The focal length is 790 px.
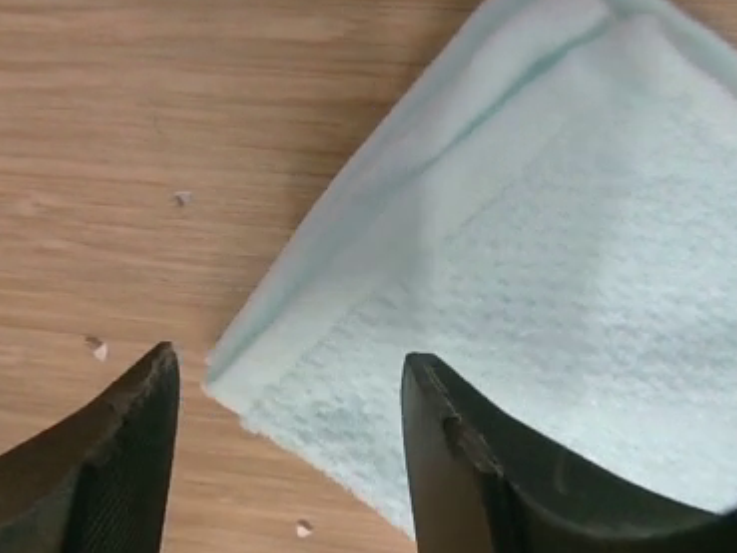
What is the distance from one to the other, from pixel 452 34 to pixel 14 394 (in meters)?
0.153

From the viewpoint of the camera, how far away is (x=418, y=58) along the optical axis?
0.521 feet

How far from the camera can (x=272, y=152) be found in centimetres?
17.2

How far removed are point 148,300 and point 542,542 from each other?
0.476ft

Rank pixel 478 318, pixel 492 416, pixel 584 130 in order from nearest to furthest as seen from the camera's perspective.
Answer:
pixel 492 416 < pixel 584 130 < pixel 478 318

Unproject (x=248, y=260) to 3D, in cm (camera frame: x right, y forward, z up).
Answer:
(-2.9, 18.5, 0.4)

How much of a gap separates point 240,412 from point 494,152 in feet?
0.270

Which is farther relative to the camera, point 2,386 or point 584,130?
point 2,386

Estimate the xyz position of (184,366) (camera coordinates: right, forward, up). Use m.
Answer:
(-0.048, 0.201, -0.023)

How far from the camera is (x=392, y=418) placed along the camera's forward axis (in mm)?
176

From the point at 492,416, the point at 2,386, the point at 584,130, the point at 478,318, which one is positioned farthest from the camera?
the point at 2,386

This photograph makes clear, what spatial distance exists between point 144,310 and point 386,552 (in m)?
0.096

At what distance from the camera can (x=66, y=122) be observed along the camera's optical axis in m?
0.175

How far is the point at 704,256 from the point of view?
0.517 feet

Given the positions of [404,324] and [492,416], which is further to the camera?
[404,324]

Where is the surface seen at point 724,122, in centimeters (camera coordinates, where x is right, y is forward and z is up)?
(6.4, 14.6, 2.8)

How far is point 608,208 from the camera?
0.505 feet

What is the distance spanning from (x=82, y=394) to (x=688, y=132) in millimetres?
162

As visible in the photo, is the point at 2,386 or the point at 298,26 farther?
the point at 2,386

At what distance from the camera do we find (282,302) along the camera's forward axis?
0.171 m

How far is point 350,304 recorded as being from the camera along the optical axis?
0.550 ft

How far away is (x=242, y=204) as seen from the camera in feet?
0.585

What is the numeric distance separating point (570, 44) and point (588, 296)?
50 mm
